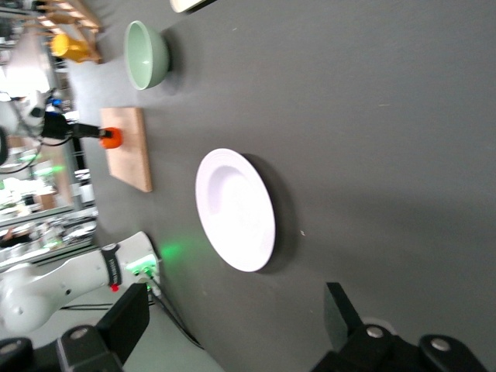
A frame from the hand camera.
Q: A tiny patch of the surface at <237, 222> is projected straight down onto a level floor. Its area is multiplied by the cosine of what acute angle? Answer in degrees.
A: 7°.
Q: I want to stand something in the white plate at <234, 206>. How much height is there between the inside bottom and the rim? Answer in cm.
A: 2.2 cm.
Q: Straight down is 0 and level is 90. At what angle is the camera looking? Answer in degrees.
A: 52°.
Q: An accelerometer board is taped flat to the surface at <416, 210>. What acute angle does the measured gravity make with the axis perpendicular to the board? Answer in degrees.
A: 0°.
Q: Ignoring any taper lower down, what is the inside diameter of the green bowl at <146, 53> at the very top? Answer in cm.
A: 12.4 cm.
